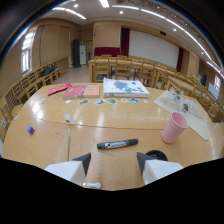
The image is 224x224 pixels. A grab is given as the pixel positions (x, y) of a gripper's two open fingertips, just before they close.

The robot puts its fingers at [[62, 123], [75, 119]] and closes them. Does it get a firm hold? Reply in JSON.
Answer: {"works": true}

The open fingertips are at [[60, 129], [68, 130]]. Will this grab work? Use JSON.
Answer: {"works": false, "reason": "misses"}

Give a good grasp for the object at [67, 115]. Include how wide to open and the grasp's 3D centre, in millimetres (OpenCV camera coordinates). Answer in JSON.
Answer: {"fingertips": [[63, 123], [73, 119]], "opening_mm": 44, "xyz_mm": [-172, 34, 317]}

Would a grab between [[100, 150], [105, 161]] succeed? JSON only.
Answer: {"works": false, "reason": "finger_hits_object"}

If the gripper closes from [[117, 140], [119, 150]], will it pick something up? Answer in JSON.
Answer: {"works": true}

